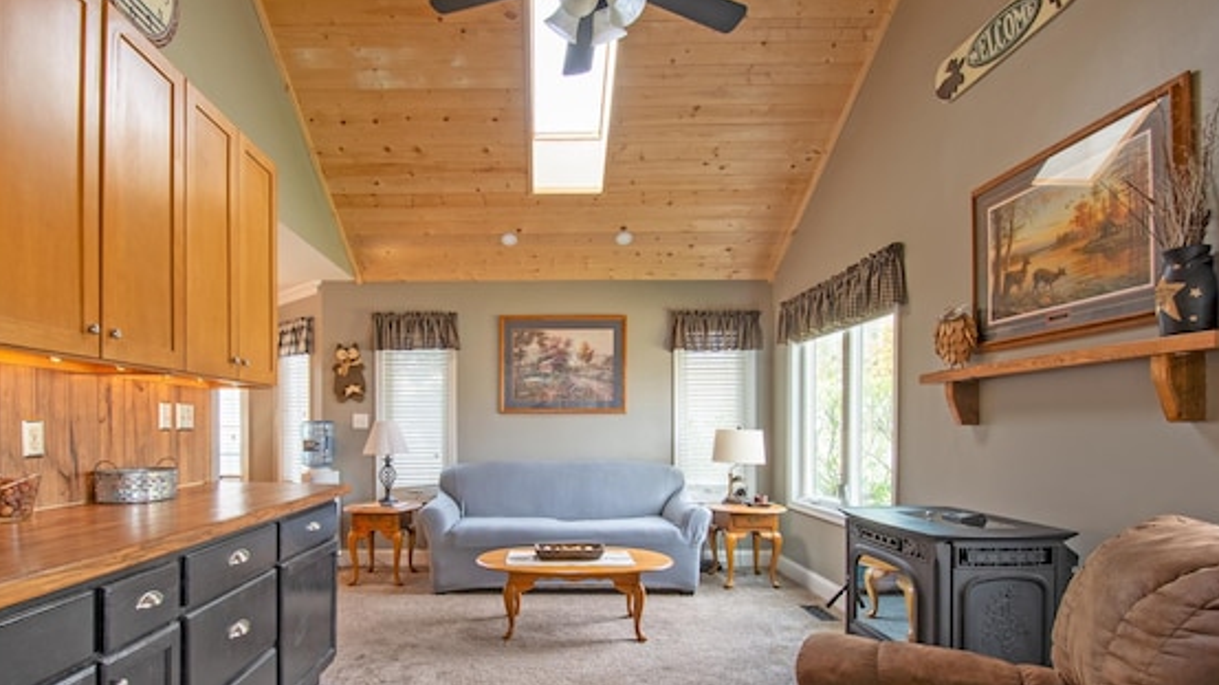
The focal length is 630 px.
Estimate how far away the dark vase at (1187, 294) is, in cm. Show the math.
Opposite edges: (1186, 246), (1186, 333)
Physical size ≈ 24.9 cm
Apparent size = 333 - 246 = 87 px
Distance from the camera = focal length * physical size / apparent size = 630 * 24.9 / 87 = 180.3 cm
